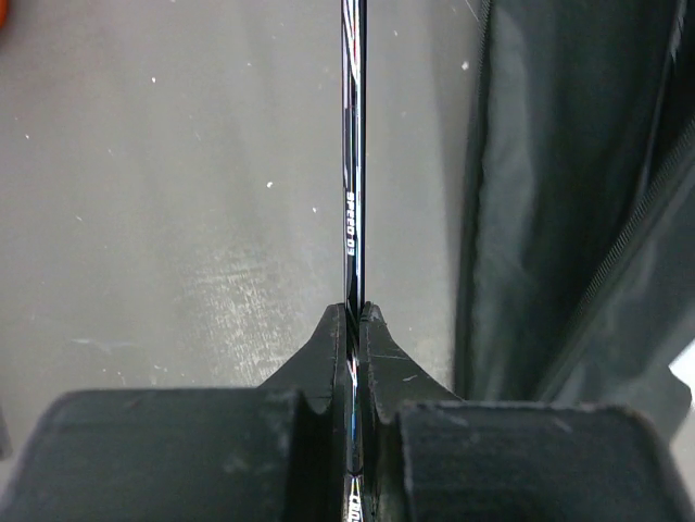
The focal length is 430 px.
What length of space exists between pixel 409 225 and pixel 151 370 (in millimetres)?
214

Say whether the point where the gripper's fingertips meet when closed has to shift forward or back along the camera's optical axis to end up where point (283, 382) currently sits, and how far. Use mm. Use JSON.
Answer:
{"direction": "back", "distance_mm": 66}

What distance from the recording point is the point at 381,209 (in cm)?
27.4

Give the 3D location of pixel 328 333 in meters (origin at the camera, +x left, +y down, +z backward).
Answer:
(0.007, 0.019, -0.113)

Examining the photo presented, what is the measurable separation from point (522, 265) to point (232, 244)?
0.627 feet

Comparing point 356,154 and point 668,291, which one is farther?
point 668,291

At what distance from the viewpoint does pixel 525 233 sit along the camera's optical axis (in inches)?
10.39

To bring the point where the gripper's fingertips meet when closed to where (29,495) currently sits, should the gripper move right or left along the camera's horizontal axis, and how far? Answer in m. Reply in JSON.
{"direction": "left", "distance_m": 0.024}

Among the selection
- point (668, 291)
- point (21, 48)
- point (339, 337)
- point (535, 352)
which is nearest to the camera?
point (339, 337)

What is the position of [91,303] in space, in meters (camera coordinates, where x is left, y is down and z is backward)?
(0.192, 0.031, -0.309)

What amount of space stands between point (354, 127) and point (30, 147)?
0.982 ft

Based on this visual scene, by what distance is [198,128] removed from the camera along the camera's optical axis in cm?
28.4

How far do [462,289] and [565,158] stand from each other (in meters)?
0.101

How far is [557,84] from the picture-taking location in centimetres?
25.2

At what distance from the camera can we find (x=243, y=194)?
285 millimetres

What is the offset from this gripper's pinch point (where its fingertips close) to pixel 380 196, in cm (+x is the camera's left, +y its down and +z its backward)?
(-1.7, -6.1, -12.4)

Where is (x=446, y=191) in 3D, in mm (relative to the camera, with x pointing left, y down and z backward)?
(-59, -44, -268)

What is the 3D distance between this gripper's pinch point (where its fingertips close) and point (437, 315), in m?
0.140

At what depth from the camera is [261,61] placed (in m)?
0.273

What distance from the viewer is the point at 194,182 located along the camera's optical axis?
0.288m

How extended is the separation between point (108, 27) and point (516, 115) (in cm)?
27.6

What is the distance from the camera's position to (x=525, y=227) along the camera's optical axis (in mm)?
264

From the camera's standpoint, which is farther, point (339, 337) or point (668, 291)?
point (668, 291)

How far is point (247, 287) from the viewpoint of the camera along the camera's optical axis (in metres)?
0.292

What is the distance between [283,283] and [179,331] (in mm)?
86

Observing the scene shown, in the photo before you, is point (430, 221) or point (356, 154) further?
point (430, 221)

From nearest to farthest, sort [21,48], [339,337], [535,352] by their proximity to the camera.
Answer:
[339,337], [535,352], [21,48]
